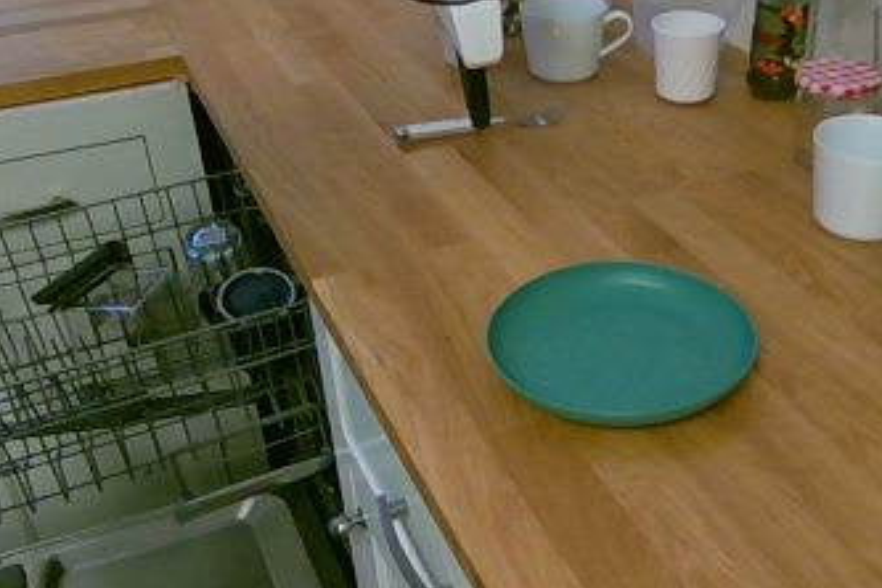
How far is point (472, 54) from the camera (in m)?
0.948
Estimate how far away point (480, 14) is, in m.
0.933
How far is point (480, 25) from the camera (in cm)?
93.7
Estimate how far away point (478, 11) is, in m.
0.931
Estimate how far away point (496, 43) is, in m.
0.948
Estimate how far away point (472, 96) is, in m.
1.060
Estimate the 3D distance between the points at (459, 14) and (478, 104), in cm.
15.1
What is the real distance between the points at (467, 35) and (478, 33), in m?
0.010
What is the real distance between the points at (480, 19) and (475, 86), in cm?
12.5
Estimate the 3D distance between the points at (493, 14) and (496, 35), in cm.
2.0
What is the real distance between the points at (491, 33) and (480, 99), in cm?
13.0
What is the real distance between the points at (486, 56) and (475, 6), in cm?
4.7
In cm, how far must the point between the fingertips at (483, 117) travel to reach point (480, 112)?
1.7
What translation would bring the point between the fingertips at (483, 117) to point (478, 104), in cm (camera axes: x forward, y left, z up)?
-2.4, 0.3, 1.0
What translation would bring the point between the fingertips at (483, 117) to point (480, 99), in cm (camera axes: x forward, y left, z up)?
-2.8, 0.0, 1.5
